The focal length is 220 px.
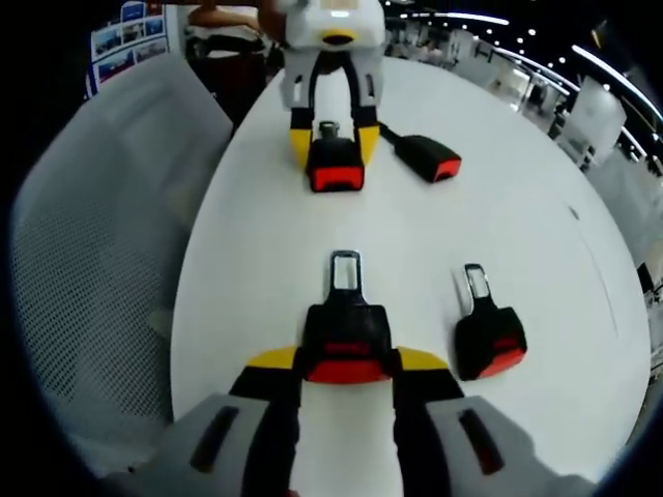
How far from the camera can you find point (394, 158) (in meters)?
0.241

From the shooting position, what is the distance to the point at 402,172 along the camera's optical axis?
0.742 feet

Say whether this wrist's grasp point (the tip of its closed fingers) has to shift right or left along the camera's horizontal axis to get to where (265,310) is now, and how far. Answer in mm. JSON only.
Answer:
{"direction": "left", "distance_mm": 53}

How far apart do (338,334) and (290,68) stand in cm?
21.6

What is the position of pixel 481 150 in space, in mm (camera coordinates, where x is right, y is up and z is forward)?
(245, 172, 283)

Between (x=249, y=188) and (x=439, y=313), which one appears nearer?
(x=439, y=313)

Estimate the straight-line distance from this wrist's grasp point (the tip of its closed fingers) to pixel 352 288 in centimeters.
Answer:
4.5

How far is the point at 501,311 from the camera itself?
0.118 meters

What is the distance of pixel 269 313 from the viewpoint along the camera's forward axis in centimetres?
13.9

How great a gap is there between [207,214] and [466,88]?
44.63 inches

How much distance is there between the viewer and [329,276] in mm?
149

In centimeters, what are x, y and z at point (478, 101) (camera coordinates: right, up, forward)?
(51.0, 54.1, 52.4)

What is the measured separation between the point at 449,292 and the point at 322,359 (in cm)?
10.7

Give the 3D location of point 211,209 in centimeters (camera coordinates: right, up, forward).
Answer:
(-12.5, 4.2, 19.1)

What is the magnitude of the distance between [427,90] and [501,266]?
23.79 inches

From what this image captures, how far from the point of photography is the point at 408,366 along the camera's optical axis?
0.083 m

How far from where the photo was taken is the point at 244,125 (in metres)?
0.295

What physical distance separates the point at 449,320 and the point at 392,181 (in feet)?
0.483

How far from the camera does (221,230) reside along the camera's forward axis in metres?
0.177

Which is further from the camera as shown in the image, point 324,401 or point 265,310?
point 265,310

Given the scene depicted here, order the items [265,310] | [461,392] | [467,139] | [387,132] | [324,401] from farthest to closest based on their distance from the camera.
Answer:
[467,139] > [387,132] > [265,310] > [324,401] > [461,392]

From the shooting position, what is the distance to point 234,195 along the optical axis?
0.202 metres

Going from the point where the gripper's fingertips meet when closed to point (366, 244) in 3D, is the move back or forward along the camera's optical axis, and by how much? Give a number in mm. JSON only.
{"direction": "forward", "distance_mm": 46}

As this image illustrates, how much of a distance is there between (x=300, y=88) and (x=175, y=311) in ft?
0.733

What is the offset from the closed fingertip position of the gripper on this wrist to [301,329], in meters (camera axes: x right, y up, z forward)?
(-0.027, 0.011, 0.009)

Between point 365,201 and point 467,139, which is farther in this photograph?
point 467,139

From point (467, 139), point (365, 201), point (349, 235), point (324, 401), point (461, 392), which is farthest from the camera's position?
point (467, 139)
